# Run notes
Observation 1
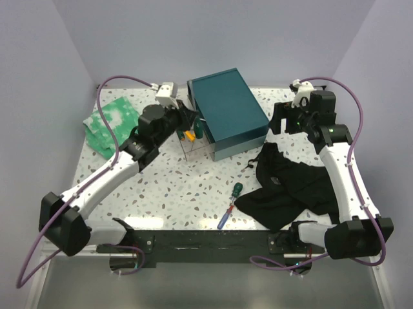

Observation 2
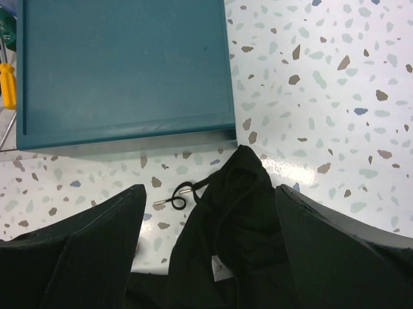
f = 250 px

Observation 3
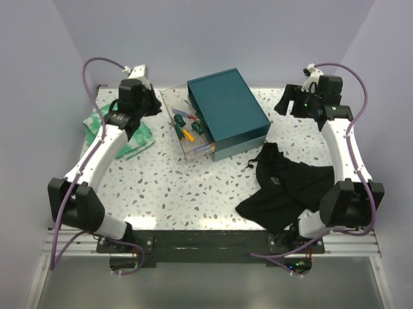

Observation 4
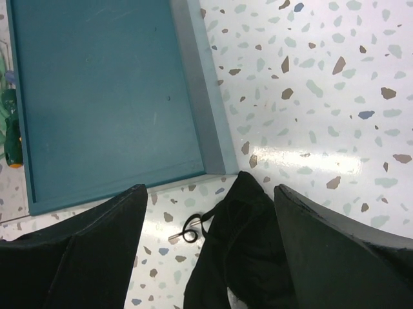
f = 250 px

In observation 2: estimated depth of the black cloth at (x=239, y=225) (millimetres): 351
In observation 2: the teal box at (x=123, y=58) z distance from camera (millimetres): 261
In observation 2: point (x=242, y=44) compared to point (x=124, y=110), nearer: point (x=124, y=110)
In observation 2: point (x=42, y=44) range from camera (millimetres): 275
